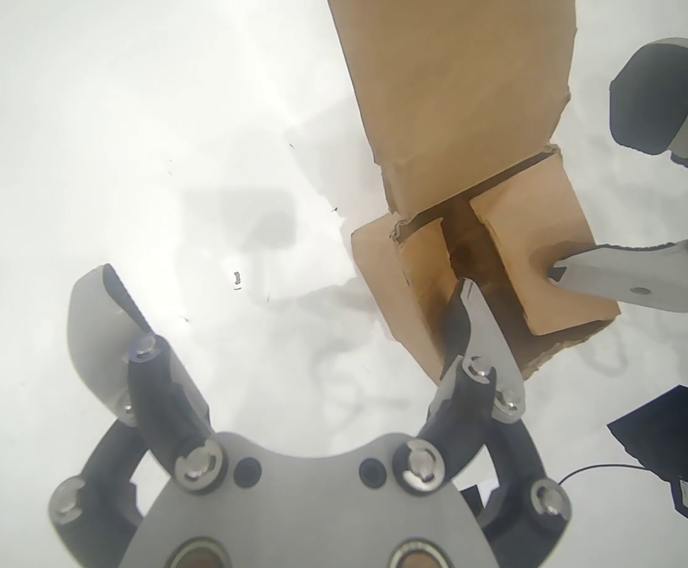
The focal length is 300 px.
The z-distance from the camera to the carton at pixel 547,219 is 4.9 inches.
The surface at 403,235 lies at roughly 4.6 inches from the camera.
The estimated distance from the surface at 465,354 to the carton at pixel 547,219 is 2.9 inches.
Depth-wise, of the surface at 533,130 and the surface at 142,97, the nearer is the surface at 533,130.
